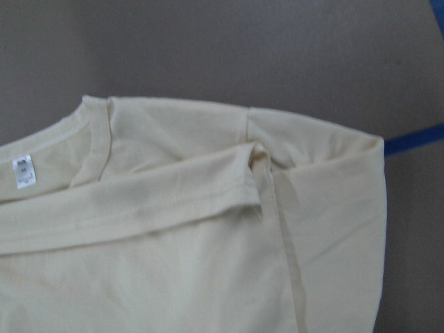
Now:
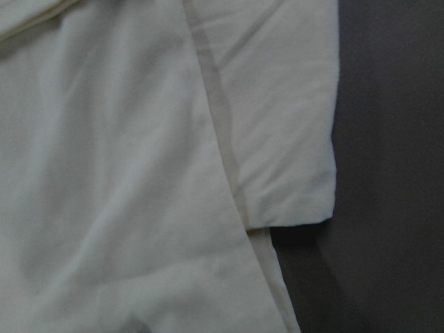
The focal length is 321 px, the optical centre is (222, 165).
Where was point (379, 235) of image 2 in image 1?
out of view
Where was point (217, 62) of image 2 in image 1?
[301, 267]
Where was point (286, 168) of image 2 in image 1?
out of view
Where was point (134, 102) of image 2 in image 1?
[245, 283]
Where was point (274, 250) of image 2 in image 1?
out of view
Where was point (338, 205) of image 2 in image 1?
out of view
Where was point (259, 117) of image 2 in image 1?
[327, 307]
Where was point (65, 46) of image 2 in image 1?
[201, 240]
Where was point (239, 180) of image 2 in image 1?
out of view
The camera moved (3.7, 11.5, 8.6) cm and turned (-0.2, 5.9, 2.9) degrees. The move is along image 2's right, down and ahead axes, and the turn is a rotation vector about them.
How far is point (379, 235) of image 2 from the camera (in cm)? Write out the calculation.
Same point in image 1: out of view, so can't triangulate
Depth by eye ≈ 13.9 cm
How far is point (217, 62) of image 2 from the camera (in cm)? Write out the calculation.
Same point in image 1: (301, 267)
Lens distortion: small
With the camera's turn undone = (301, 267) rotated by (0.2, -5.9, -2.9) degrees = (272, 260)
Parallax in y = 260 − 62 = 198 px
Pixels from centre = 260 − 165 = 95 px
Depth = (focal length × move down − pixels from centre × move ahead) ÷ parallax = (321 × 11.5 − 95 × 8.6) ÷ 198 = (3691.5 − 817) ÷ 198 = 2874.5 ÷ 198 = 14.5 cm
